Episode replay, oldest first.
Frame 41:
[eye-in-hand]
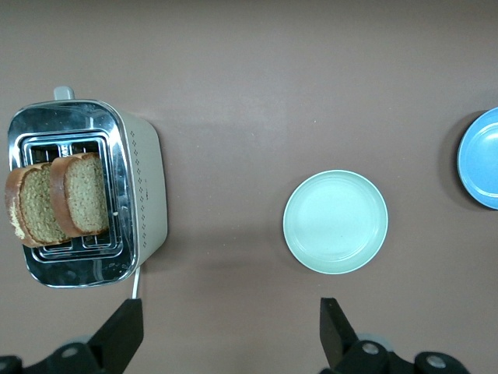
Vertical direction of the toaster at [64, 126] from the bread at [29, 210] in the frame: up
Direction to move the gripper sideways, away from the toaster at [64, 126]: right.
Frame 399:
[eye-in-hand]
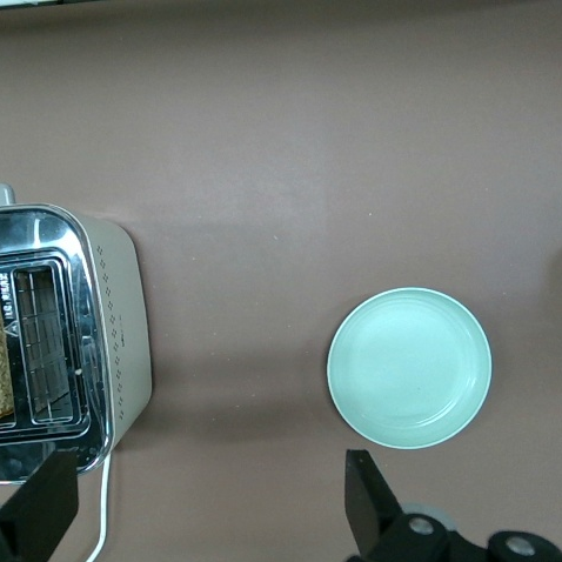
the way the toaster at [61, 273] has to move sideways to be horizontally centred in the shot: right.
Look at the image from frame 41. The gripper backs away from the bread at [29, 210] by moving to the right.
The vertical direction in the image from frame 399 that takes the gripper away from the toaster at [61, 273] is down.
